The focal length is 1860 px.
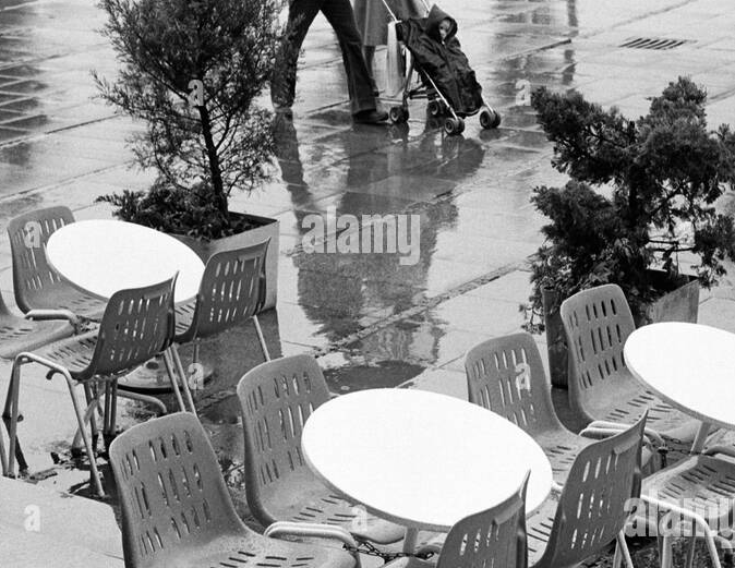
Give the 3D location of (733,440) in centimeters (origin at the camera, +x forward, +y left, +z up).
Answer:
(695, -136, -59)

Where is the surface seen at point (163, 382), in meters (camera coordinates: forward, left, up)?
(8.54, 0.94, -0.45)

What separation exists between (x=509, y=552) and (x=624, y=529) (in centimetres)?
109

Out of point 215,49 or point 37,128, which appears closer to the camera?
point 215,49

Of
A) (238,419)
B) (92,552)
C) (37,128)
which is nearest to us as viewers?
(92,552)

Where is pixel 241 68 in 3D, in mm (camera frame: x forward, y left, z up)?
(9312, 630, 1079)

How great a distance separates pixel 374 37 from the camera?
13.3 meters

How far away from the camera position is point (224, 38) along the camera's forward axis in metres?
9.23

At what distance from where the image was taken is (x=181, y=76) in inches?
365

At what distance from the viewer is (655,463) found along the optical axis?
6.99 meters

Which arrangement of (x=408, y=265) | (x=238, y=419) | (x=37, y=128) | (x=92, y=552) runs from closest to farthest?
1. (x=92, y=552)
2. (x=238, y=419)
3. (x=408, y=265)
4. (x=37, y=128)

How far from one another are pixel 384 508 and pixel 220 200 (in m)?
4.50

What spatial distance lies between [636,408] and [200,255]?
2939 millimetres

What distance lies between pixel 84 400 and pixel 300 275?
6.90 feet

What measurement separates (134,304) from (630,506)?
7.75ft

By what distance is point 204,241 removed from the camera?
931 cm

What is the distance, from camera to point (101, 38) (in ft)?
55.2

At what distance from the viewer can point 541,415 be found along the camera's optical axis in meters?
6.58

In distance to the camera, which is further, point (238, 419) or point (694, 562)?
point (238, 419)

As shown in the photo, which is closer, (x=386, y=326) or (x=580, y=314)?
(x=580, y=314)

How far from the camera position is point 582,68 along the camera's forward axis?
49.0 feet

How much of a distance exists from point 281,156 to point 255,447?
6733 mm

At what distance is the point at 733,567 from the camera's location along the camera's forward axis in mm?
6624
